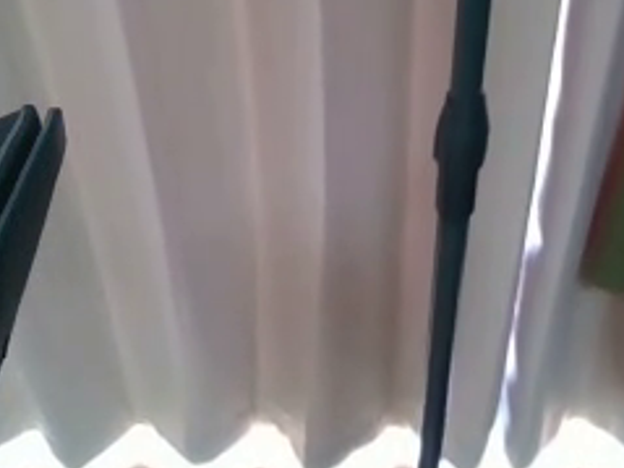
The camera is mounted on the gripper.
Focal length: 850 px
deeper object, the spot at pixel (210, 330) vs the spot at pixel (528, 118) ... spot at pixel (210, 330)
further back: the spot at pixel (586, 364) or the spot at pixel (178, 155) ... spot at pixel (586, 364)
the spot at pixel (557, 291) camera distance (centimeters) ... 96.0
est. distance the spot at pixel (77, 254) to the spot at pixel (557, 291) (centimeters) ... 54.3
